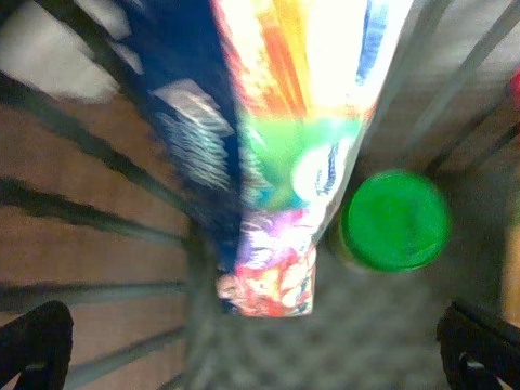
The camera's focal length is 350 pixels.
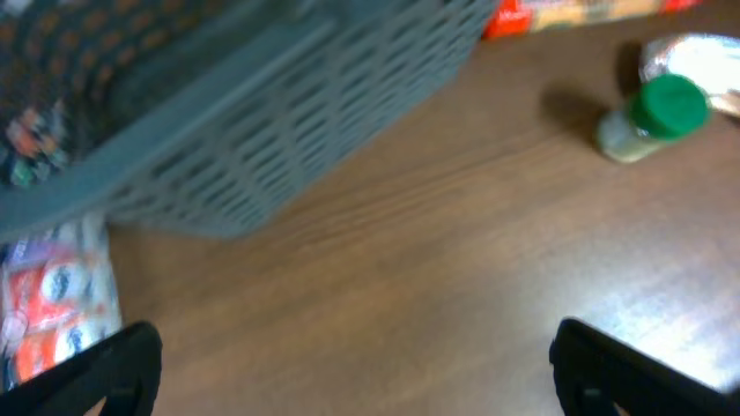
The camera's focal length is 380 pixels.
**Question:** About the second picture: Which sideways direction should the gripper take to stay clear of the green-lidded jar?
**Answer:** Left.

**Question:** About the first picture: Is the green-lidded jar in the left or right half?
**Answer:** Right.

